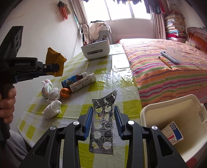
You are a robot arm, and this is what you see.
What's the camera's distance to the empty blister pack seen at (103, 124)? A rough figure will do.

106 millimeters or so.

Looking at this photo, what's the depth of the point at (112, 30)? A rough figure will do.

Close to 2112 millimeters.

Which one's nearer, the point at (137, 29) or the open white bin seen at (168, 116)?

Looks like the open white bin seen at (168, 116).

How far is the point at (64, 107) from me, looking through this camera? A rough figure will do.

The camera is 232 millimeters from the point at (64, 107).

